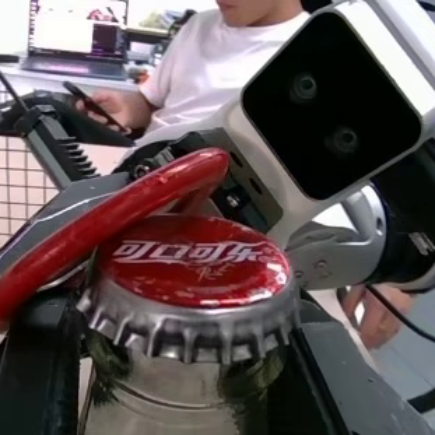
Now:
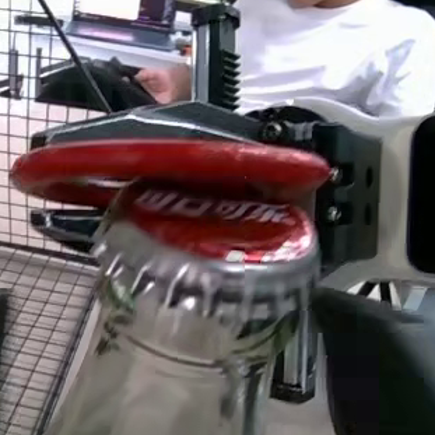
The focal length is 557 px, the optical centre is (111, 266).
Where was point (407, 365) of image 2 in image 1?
on the gripper
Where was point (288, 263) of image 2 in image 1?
moved
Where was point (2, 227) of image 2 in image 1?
out of view
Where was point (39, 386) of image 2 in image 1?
out of view
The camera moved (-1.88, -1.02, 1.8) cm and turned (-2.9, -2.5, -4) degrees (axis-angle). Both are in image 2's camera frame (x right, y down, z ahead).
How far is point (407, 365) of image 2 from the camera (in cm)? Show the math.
In image 1: it moves with the camera, so can't triangulate
Depth ≈ 7.3 cm
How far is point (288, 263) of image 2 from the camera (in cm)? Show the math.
In image 1: it moved, so can't triangulate
Depth ≈ 7.2 cm
